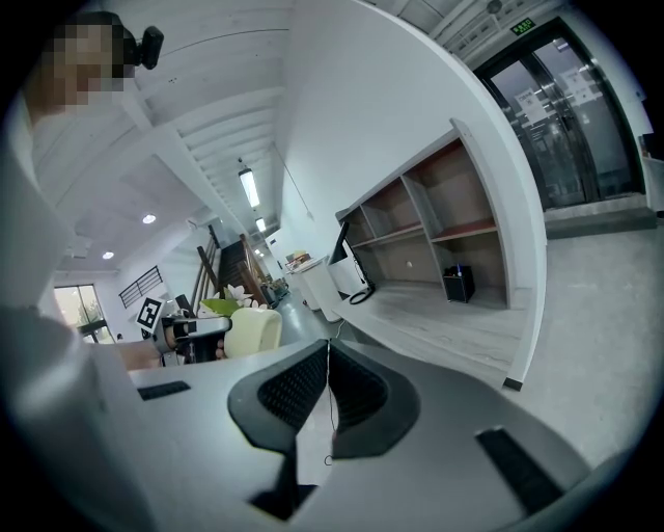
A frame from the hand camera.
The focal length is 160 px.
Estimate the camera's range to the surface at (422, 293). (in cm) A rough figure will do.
74 cm
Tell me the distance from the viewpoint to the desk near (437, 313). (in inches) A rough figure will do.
22 in
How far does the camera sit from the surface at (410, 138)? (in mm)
526 mm
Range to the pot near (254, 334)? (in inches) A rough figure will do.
9 in
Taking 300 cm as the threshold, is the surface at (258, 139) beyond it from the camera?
No
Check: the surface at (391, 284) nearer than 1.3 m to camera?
Yes
